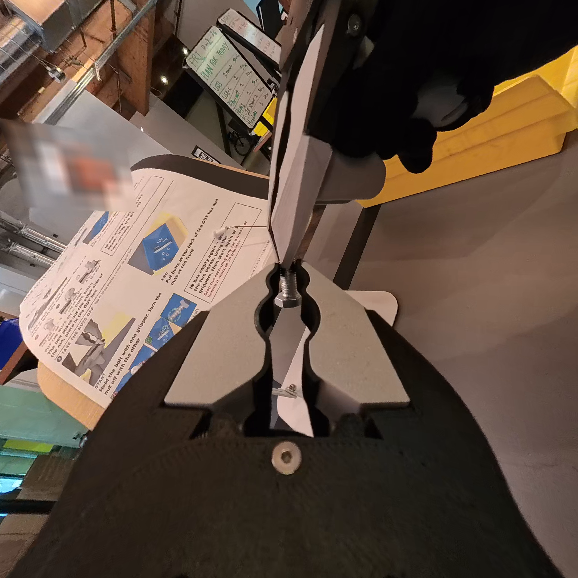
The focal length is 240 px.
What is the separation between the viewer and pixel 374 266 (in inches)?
15.17

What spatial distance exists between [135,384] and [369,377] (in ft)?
0.216

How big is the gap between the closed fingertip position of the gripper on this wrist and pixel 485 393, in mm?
209

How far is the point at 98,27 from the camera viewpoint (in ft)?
11.848

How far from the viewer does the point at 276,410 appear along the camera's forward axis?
1.336ft

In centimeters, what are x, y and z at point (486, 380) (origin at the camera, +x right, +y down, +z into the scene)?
(17.4, 8.1, 21.4)

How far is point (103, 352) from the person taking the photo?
10.65 inches

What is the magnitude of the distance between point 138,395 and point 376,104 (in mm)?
142

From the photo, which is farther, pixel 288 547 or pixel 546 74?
pixel 546 74

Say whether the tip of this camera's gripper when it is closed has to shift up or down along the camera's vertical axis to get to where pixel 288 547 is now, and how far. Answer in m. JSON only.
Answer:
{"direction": "down", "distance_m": 0.057}

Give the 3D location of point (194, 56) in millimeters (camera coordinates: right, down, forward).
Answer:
(-361, -884, 922)

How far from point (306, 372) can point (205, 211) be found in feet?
0.945

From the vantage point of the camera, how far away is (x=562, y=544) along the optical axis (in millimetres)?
149

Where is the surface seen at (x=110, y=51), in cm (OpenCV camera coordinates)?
(-257.0, -341.6, 349.4)

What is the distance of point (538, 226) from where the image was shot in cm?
23.7

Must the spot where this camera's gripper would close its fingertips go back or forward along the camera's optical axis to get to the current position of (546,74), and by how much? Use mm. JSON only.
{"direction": "forward", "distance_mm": 152}

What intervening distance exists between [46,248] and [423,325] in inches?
183.41

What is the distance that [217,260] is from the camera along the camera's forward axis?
282 mm

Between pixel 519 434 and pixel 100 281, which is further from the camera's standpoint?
pixel 100 281

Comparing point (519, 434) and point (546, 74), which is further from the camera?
point (546, 74)

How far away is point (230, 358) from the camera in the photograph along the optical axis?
0.246 feet

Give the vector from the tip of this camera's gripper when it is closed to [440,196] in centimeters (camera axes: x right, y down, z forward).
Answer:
(21.8, -11.8, 19.8)

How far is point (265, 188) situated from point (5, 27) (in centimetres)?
354.6

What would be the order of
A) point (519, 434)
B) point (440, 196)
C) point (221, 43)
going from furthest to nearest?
1. point (221, 43)
2. point (440, 196)
3. point (519, 434)

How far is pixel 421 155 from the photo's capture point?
0.147 m

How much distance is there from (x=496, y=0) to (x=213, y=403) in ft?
0.573

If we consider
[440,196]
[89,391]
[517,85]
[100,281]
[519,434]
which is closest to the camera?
[519,434]
